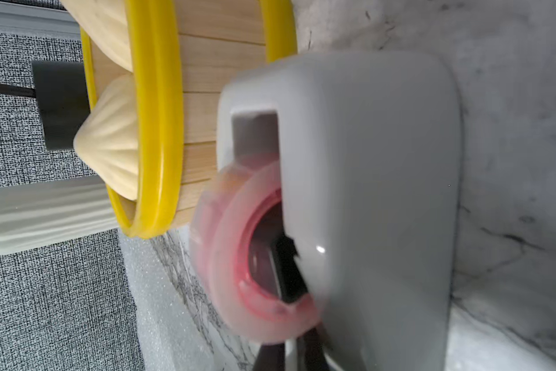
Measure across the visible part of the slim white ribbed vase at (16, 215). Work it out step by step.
True size ~ 5.8 cm
Edges: (11, 186), (24, 251)
Size in pixels = sqrt((24 - 11)**2 + (251 - 186)**2) = 66 px
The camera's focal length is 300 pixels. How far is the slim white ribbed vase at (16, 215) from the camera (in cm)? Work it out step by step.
Distance = focal length * true size / size in pixels = 300 * 5.8 / 66 = 26.4 cm
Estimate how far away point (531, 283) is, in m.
0.069
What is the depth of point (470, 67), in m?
0.071
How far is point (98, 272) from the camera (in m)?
0.628
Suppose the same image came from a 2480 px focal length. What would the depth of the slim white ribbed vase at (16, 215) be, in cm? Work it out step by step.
Distance = focal length * true size / size in pixels = 2480 * 5.8 / 66 = 217.9 cm
